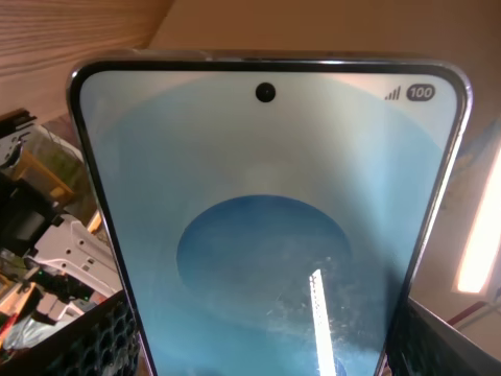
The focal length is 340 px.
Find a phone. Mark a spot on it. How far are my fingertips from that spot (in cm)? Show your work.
Where the fingertips would meet: at (263, 309), depth ≈ 9.5 cm
Phone: at (269, 161), depth ≈ 6.9 cm
Forward = object depth − fingertip depth = 6.9 − 9.5 = -2.6 cm
Right of the fingertips ≈ 0.2 cm
Down from the fingertips ≈ -3.9 cm
Distance = √(forward² + right² + down²) = √((-2.6)² + 0.2² + (-3.9)²) = 4.7 cm
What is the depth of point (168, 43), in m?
0.83
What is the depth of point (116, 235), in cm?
8.0
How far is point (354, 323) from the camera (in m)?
0.09
